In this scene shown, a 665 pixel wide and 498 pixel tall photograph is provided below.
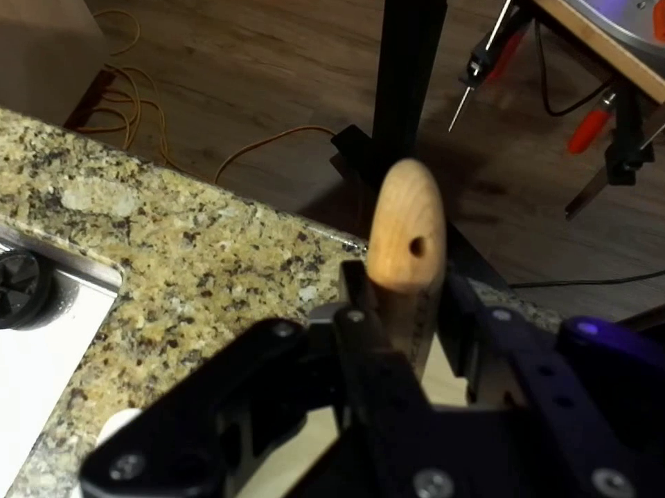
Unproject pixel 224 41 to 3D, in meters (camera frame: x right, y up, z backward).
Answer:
(-0.323, 0.618, -1.501)

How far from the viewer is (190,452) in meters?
0.084

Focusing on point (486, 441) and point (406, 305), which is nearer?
point (486, 441)

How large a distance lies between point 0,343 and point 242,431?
53.3 centimetres

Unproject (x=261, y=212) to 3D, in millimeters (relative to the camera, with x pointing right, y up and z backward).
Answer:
(-55, 28, -393)

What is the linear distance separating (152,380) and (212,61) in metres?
1.314

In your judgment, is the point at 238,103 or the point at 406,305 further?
the point at 238,103

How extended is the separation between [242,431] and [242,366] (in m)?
0.013

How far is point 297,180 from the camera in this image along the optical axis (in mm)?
1343

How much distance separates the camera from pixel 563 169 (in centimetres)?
135.2

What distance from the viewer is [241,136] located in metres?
1.389

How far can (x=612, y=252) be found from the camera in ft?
4.188

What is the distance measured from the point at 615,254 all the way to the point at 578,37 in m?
0.962

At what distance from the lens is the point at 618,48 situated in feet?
1.438

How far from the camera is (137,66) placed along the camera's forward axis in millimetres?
1467

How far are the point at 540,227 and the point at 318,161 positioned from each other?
59.0 cm

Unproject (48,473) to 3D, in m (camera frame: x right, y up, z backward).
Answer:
(-0.189, -0.150, -0.331)

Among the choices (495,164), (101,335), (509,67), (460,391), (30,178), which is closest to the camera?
(460,391)

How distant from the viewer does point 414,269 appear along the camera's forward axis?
0.487 feet

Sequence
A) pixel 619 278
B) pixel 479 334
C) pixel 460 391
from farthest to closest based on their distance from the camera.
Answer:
pixel 619 278
pixel 460 391
pixel 479 334

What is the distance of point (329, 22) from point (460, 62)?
40.7 centimetres

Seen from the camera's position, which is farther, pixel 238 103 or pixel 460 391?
pixel 238 103

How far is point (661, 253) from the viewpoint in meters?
1.276
